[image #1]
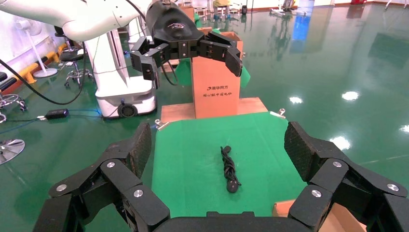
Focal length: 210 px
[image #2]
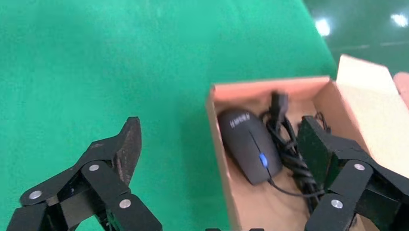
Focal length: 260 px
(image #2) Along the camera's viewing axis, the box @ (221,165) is 311 millimeters out.
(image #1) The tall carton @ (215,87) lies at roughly 947 millimeters from the camera.
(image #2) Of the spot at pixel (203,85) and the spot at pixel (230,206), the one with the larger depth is the spot at pixel (203,85).
